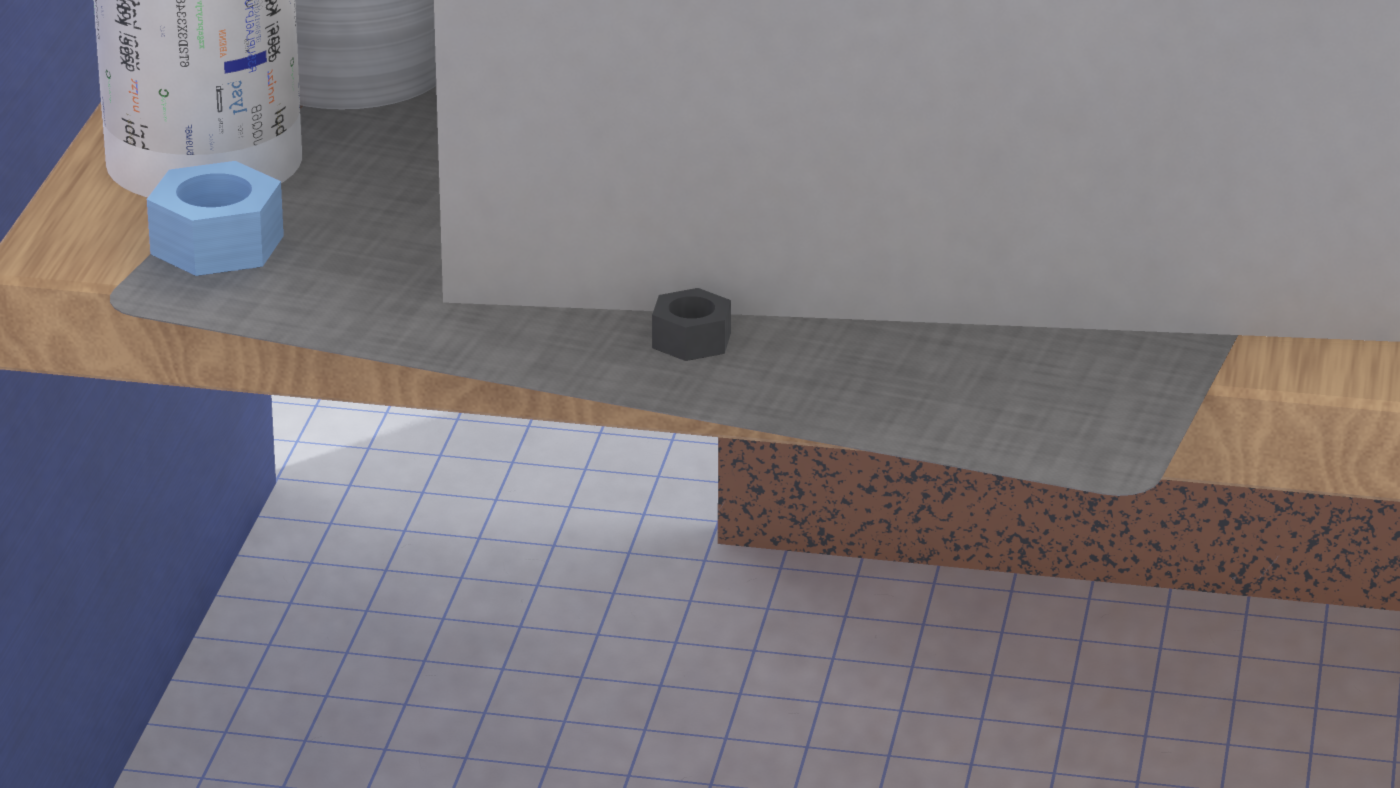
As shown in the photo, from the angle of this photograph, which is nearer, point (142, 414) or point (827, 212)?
point (827, 212)

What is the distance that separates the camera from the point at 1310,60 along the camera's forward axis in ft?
3.602

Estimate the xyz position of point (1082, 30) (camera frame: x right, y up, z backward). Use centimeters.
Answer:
(9.7, 9.2, -109.9)

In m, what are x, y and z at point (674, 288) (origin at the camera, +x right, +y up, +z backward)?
(-0.007, 0.028, -1.145)

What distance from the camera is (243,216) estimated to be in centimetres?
116.1

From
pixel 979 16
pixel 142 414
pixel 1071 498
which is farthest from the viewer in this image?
pixel 1071 498

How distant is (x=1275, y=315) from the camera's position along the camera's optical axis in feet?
3.721

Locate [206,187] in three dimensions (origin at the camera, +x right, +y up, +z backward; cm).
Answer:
(-13.5, 5.7, -118.3)

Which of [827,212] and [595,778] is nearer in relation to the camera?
[827,212]

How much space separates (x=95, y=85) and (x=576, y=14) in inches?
45.02

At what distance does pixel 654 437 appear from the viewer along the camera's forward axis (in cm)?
270.1

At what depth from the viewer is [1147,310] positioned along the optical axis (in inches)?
44.75

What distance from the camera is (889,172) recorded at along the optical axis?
44.21 inches

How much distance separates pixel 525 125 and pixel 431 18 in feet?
0.447

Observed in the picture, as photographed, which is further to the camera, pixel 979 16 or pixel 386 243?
pixel 386 243

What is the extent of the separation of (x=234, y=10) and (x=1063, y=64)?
0.233 metres

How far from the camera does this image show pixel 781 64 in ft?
3.643

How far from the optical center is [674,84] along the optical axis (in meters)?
1.116

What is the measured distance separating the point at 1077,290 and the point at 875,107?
74 mm

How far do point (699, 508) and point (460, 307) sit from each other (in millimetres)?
1479

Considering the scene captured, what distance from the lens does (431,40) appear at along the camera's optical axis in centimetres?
125.7

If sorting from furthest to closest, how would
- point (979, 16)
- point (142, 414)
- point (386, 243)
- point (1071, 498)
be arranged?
1. point (1071, 498)
2. point (142, 414)
3. point (386, 243)
4. point (979, 16)
